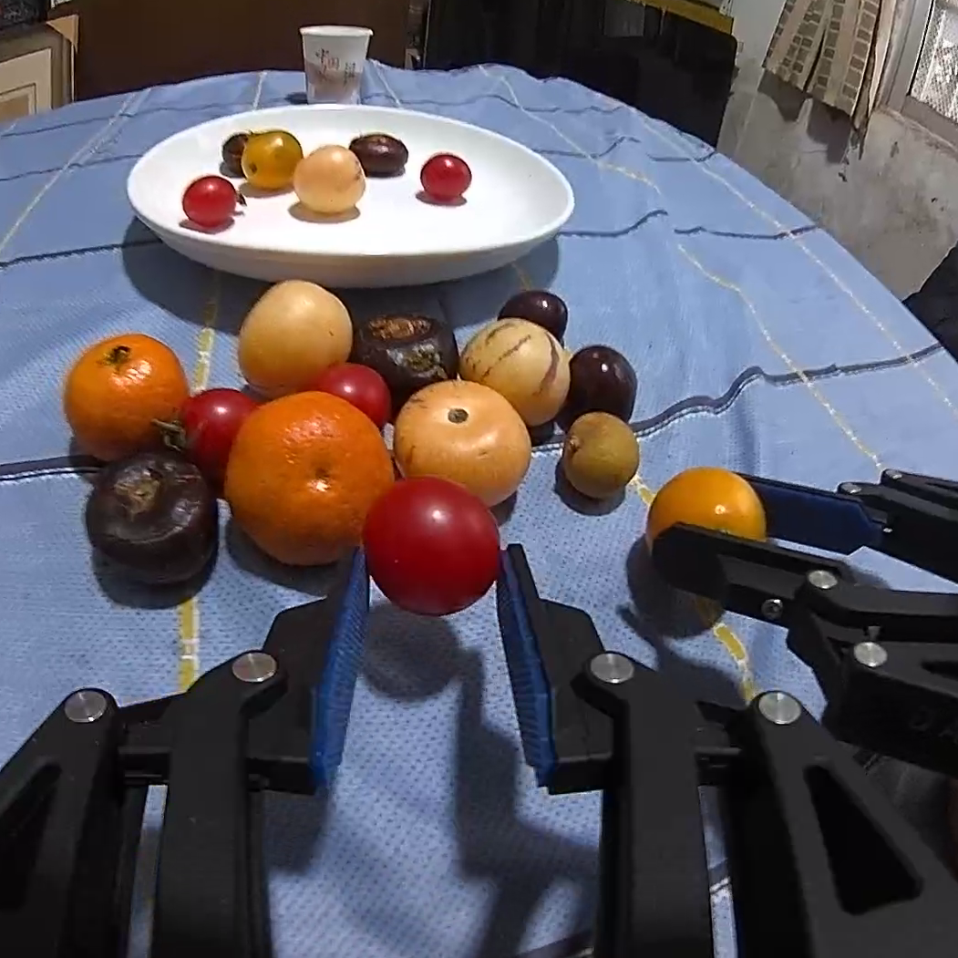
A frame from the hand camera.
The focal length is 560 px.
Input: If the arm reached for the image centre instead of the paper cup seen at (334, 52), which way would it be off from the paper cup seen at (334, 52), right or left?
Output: right
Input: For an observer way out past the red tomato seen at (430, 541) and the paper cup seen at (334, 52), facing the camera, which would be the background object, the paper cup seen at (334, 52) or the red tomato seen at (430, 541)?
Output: the red tomato
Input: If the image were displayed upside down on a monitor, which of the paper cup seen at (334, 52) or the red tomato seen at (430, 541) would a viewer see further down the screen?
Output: the paper cup
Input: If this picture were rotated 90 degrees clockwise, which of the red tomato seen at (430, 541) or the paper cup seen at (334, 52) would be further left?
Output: the red tomato
